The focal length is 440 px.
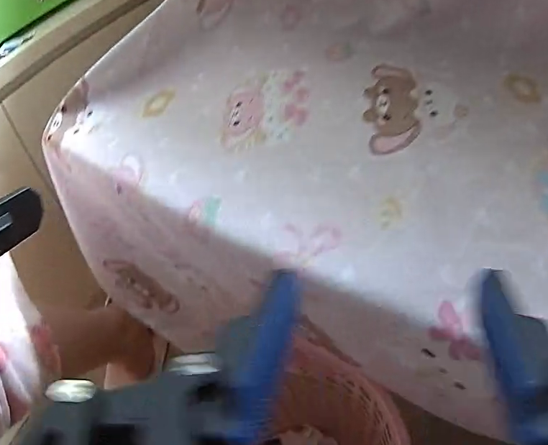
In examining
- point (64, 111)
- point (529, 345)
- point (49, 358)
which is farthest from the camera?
point (49, 358)

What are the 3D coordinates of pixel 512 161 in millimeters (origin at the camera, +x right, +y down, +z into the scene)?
(128, -32, 213)

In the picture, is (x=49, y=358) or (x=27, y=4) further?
(x=27, y=4)

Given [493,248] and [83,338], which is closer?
[493,248]

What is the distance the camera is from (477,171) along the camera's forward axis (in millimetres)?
215

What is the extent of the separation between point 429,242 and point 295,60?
0.201m

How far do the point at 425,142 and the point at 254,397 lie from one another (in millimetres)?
198

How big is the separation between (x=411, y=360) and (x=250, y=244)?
0.094 m

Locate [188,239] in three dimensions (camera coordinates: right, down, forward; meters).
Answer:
(-0.048, 0.010, 0.247)

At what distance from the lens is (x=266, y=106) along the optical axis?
29.2 centimetres

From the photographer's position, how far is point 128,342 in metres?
0.593

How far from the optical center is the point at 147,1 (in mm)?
578

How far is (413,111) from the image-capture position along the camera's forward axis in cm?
25.9

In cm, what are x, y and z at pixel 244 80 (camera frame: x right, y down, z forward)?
(-2.5, -10.6, 32.3)

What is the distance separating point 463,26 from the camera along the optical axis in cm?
27.4

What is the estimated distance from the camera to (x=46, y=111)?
521 mm

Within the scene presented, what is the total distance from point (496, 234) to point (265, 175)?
127 mm

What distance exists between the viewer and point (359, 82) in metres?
0.293

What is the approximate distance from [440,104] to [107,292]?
1.316 feet

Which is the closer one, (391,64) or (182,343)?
(391,64)

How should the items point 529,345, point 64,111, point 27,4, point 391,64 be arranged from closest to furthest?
1. point 529,345
2. point 391,64
3. point 64,111
4. point 27,4

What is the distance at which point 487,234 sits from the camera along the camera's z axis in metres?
0.188

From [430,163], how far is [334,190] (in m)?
0.054
